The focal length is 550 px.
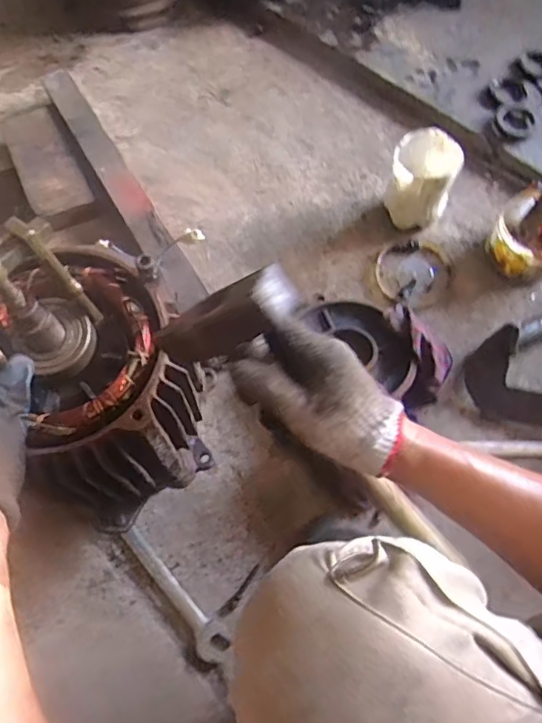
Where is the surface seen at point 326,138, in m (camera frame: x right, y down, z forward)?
(0.097, -0.387, 0.949)

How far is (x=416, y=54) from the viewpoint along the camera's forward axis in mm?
1010

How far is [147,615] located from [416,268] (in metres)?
0.61

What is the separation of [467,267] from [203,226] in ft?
1.38

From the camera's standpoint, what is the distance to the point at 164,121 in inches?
38.08

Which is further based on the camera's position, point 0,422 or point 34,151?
point 34,151

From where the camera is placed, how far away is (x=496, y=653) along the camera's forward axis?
258 mm

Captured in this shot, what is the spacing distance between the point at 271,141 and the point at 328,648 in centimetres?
87.6

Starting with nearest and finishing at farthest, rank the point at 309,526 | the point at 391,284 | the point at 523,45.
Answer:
the point at 309,526 → the point at 391,284 → the point at 523,45

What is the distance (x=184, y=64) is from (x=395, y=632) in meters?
1.05

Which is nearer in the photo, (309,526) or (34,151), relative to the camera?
(309,526)

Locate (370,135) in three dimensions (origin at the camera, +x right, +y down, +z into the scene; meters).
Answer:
(0.172, -0.389, 0.945)

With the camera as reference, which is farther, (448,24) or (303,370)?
(448,24)

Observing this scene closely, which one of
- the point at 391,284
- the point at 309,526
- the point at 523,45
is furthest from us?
the point at 523,45

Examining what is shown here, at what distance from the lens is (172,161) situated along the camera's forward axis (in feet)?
3.07

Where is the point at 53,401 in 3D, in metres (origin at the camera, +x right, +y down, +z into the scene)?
(-0.185, 0.034, 0.467)

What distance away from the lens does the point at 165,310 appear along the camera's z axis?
47.9cm

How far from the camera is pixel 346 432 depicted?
14.74 inches

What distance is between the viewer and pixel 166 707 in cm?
61.0

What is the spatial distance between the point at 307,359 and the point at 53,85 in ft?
2.70

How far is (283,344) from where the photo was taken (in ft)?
1.24

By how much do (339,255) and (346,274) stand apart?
35mm

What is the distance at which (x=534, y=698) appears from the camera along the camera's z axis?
0.867 ft
